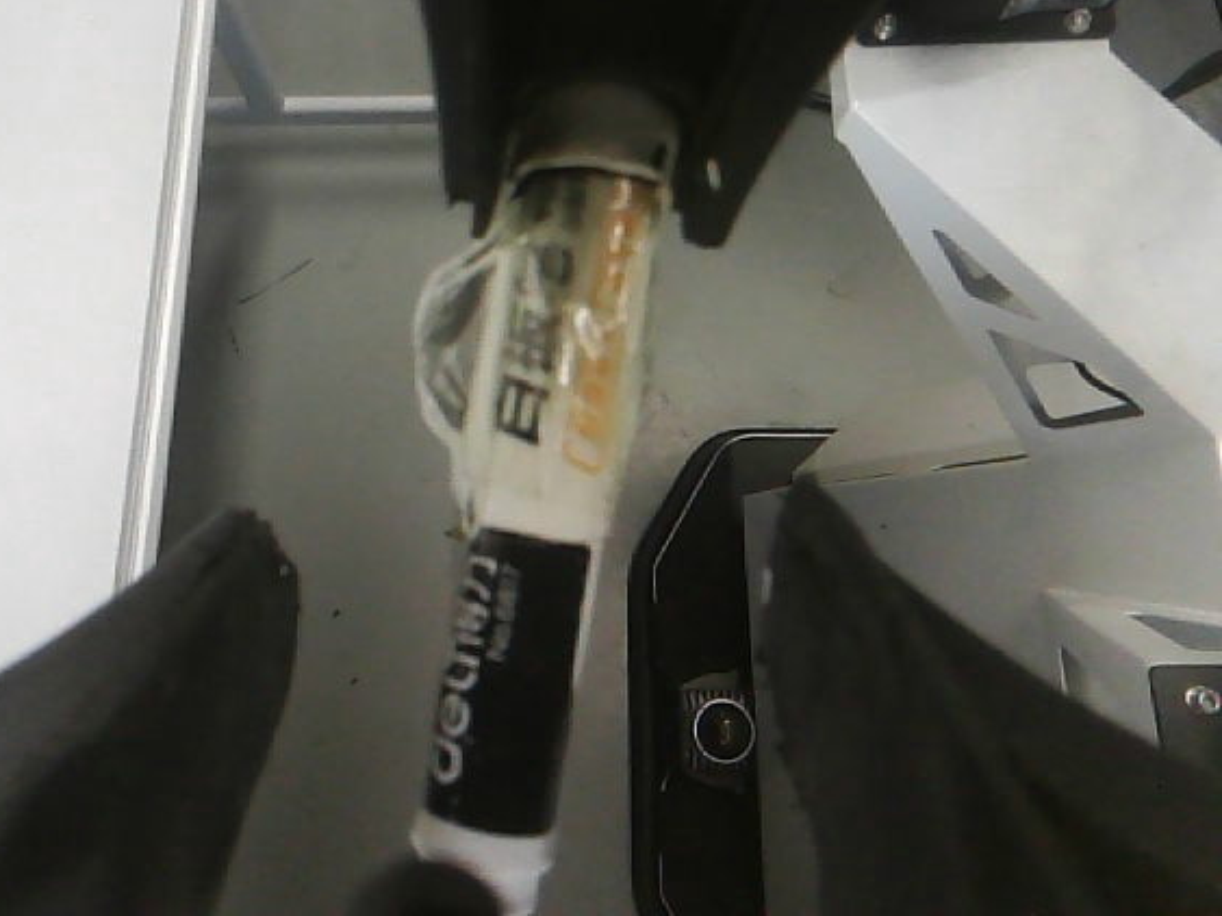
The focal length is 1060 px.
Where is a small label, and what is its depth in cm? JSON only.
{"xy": [506, 682], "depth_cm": 10.4}
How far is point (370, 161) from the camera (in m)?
1.227
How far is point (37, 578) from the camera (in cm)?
39.1
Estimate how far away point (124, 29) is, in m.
0.466
